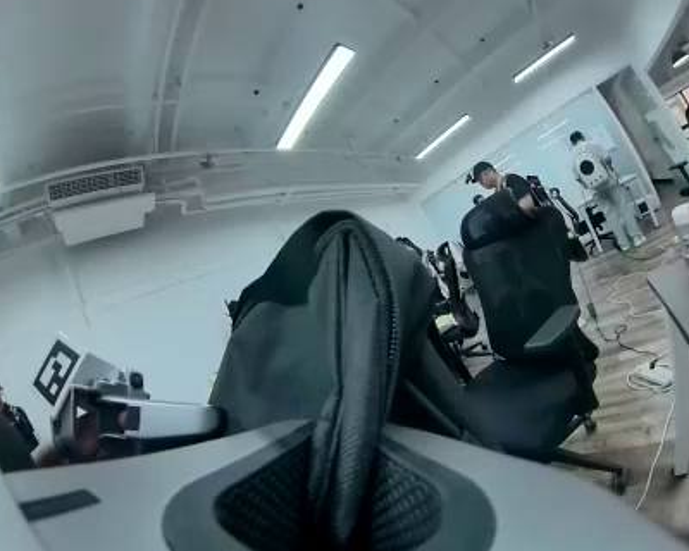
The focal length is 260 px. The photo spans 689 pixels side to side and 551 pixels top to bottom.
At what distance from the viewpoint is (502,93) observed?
405.1cm

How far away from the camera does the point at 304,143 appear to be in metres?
4.33

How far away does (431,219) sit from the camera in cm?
580.6

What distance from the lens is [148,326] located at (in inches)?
92.45

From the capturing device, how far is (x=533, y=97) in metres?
3.73

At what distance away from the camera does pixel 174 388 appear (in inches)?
88.22

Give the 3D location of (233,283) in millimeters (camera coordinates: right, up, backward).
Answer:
(-1374, -83, -3078)

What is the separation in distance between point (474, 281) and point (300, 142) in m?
4.10

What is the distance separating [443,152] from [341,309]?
6332 millimetres

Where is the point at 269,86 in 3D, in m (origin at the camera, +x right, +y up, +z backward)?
(-0.900, 2.307, -2.773)

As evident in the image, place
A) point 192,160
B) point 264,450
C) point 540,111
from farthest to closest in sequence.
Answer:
point 540,111, point 192,160, point 264,450

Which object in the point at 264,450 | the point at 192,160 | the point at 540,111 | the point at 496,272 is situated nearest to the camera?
the point at 264,450

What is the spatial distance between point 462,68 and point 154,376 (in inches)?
251.71

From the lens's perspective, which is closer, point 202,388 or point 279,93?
point 202,388

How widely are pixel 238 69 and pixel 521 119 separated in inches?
189.74

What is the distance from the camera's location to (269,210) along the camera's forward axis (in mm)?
3834

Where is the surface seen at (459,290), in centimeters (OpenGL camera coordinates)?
(100.4, -11.9, -217.3)

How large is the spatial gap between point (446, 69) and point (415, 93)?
695mm

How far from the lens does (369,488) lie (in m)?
0.08

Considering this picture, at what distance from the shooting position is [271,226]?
3.75 metres

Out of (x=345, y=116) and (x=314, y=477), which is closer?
(x=314, y=477)

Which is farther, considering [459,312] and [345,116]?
[345,116]

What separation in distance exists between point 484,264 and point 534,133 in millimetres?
4838
